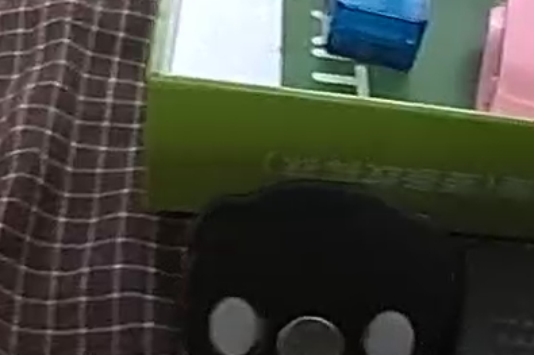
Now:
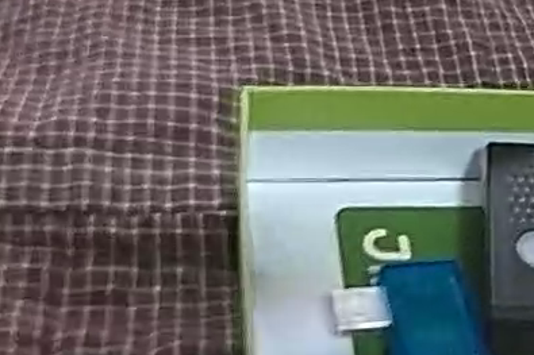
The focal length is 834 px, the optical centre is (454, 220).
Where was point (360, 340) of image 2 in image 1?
out of view
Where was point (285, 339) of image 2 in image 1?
out of view
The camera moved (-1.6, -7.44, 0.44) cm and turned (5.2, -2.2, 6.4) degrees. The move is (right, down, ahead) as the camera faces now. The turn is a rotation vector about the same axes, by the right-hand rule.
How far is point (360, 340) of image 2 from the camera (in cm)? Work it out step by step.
In image 1: out of view, so can't triangulate
Depth ≈ 21.0 cm
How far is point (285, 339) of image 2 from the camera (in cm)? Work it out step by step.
In image 1: out of view, so can't triangulate
Depth ≈ 20.5 cm
